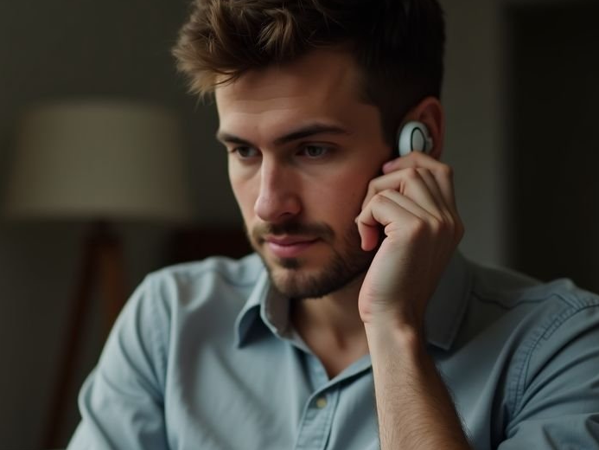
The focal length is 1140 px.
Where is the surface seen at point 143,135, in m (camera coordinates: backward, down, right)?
(-3.35, -0.26, -0.46)

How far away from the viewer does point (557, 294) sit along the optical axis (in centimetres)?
145

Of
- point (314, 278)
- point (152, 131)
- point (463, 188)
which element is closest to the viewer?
point (314, 278)

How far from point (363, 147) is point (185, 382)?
41 cm

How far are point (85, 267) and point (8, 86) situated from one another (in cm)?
64

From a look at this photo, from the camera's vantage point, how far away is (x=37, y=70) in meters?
3.76

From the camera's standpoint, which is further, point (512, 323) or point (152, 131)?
point (152, 131)

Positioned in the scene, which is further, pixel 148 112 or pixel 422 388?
pixel 148 112

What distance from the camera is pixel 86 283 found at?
3.55 m

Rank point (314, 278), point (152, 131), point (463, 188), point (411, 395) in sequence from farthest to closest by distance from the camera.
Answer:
1. point (463, 188)
2. point (152, 131)
3. point (314, 278)
4. point (411, 395)

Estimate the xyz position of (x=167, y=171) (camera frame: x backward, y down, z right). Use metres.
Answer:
(-3.42, -0.16, -0.40)

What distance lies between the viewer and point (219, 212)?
4644mm

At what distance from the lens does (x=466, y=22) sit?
522 centimetres

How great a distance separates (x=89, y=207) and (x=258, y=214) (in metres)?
1.79

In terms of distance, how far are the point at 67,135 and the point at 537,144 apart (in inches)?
169

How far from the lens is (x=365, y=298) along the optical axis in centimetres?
137

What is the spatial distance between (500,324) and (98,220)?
2.25 meters

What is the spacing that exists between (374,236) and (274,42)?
0.28m

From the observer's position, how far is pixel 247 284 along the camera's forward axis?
1.70 metres

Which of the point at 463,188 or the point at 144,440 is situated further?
the point at 463,188

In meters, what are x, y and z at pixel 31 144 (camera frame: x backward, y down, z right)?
(-3.34, -0.24, -0.79)

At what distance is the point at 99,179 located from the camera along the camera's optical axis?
10.7 feet

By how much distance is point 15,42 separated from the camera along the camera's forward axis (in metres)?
3.67
